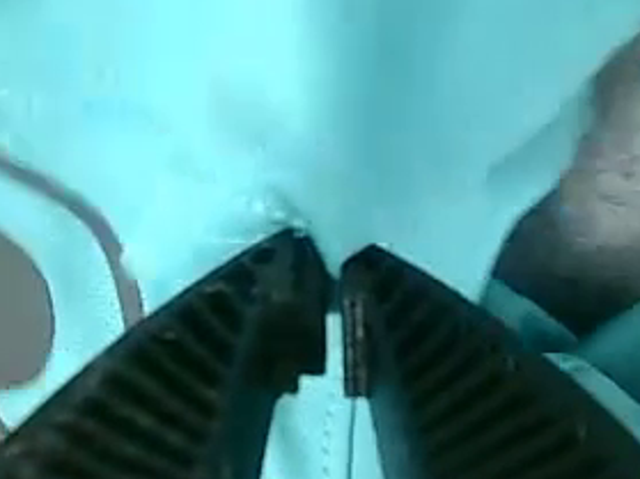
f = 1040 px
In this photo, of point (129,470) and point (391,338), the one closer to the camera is point (129,470).
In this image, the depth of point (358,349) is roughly 124mm.
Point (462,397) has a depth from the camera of 105mm.
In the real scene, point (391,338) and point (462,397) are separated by 14mm, point to point.
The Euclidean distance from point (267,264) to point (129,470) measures 37mm.
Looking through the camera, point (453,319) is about 116mm away.
